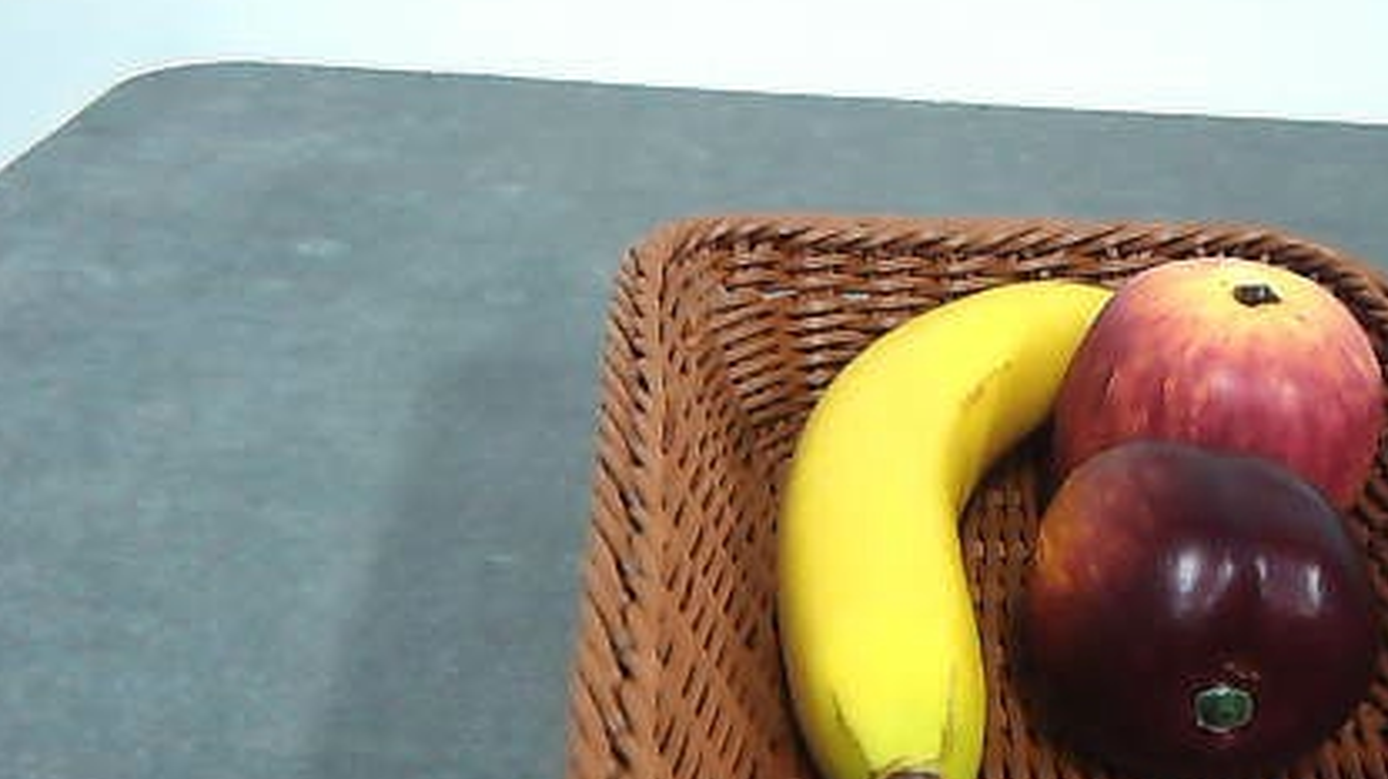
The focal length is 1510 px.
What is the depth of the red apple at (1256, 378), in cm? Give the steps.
Physical size ≈ 6.3 cm
Endpoints: (1076, 360), (1382, 392)
Size in the image = √((1382 − 1076)² + (392 − 360)²) = 308 px
Distance from the camera = focal length × physical size / size in the image = 1510 × 6.3 / 308 = 30.9 cm
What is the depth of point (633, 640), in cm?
24.3
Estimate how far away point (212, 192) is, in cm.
56.0
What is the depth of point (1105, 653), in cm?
27.5
